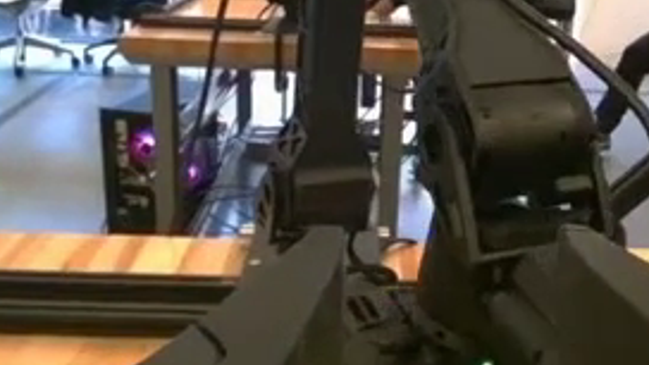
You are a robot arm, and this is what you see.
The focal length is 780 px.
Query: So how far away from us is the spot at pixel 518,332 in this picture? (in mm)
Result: 313 mm, roughly.
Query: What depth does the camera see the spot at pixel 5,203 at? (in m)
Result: Somewhere near 3.084 m.
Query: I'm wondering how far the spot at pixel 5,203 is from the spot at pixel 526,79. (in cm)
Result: About 304.0 cm, straight-line.
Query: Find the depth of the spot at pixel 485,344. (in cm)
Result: 34.0 cm or so.
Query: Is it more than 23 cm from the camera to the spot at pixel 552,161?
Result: Yes
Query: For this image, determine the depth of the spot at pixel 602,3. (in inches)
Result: About 157.2 in from the camera.
